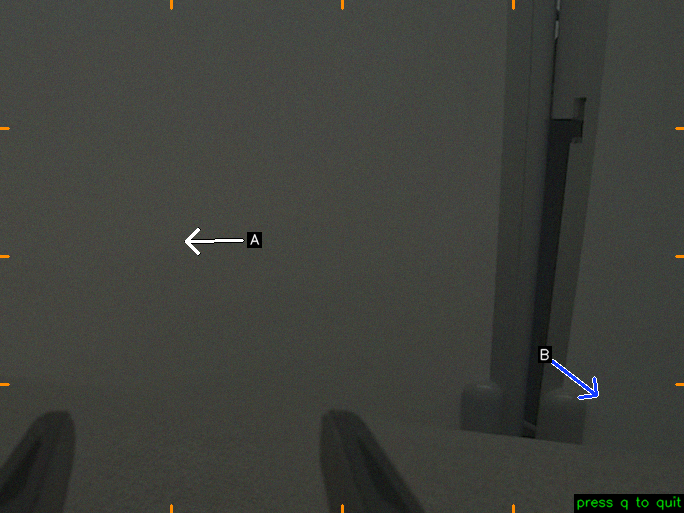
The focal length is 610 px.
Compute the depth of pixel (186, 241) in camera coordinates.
0.707 metres

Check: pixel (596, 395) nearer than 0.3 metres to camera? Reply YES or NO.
NO

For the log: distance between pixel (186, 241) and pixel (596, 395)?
0.445 metres

